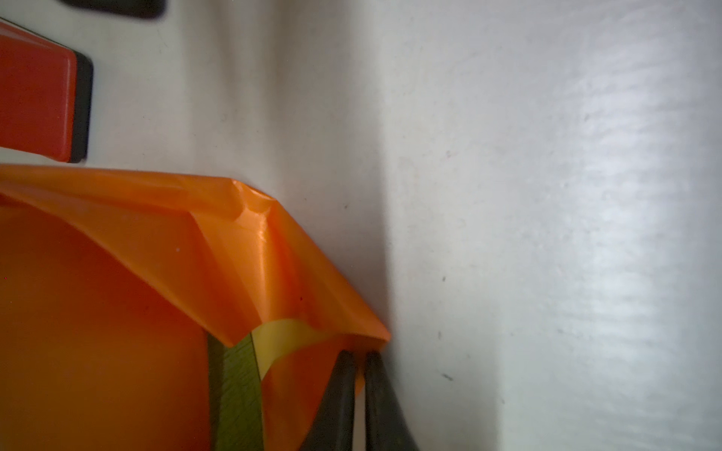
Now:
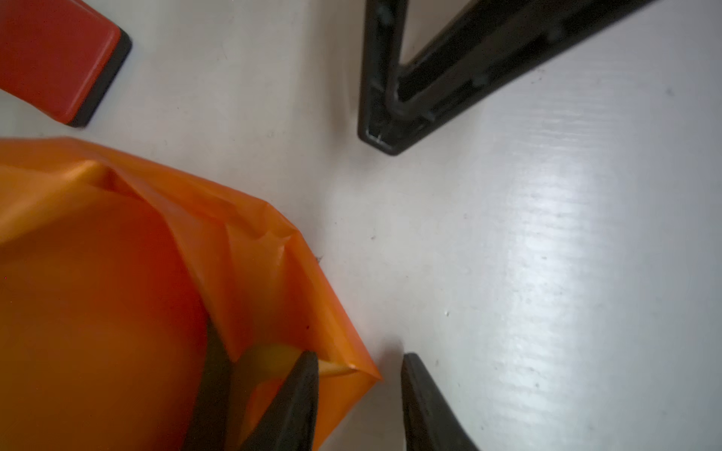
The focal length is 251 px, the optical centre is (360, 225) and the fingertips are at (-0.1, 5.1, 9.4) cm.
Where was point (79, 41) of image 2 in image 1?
[45, 78]
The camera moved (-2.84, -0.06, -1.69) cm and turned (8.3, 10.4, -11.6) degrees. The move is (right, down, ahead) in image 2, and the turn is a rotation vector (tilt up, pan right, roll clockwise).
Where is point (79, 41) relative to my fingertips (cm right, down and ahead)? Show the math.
In image 1: (45, 78)
Lens distortion: small
With the camera's turn undone = (45, 78) rotated by (-8.3, -10.4, 11.6) degrees = (-17, 18)
Disparity in x = -17 - 79 = -96 px
Pixels from centre = -17 - 360 = -377 px
Depth = (focal length * move right - pixels from centre * move ahead) / disparity = (251 * (-2.84) - (-377) * (-1.69)) / (-96) = (-712.84 - 637.13) / (-96) = -1349.97 / (-96) = 14.1 cm
Right of the camera: about -15.8 cm
Down from the camera: about -9.7 cm
From the fingertips = (right, down, depth) - fingertips = (-15.8, -9.7, 14.1) - (-0.1, 5.1, 9.4) = (-15.7, -14.8, 4.7) cm
Between the fingers? no
